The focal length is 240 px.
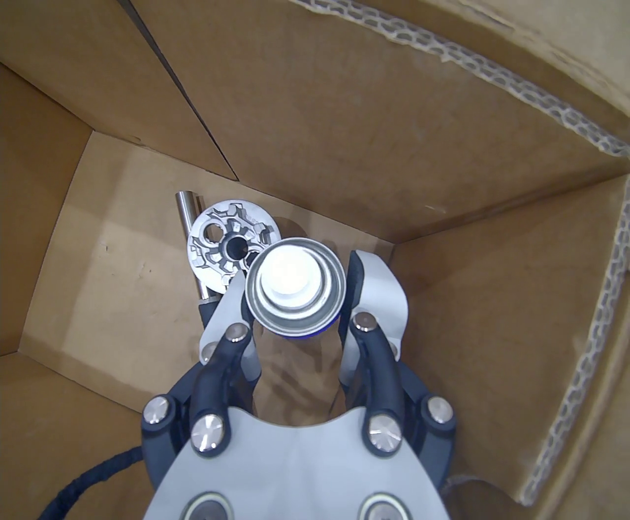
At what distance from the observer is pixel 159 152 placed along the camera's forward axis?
20.2 centimetres

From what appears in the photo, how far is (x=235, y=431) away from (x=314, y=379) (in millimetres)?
143

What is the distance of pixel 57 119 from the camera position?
17.2cm

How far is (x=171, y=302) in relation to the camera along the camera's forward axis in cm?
19.9

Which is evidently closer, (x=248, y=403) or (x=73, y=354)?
(x=248, y=403)

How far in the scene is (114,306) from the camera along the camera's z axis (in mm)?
200

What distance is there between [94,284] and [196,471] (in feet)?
0.69

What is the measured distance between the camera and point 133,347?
7.83 inches

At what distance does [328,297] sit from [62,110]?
10.11 inches

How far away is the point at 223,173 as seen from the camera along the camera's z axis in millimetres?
192

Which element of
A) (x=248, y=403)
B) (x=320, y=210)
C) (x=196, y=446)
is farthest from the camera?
(x=320, y=210)

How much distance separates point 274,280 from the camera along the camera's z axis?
0.09m

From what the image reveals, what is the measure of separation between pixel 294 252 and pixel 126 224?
0.19m

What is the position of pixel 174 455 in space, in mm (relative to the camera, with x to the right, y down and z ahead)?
(-35, 50, 64)

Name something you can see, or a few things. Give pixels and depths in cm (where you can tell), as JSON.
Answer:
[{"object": "spray can", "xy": [296, 288], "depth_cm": 9.0}, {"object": "toothed metal disc", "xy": [223, 243]}, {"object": "steel rod", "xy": [188, 211], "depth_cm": 19.0}, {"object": "box", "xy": [443, 148]}]

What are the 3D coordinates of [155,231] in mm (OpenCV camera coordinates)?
(-128, -31, 202)

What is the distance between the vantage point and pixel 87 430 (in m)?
0.17

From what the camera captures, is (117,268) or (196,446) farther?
(117,268)
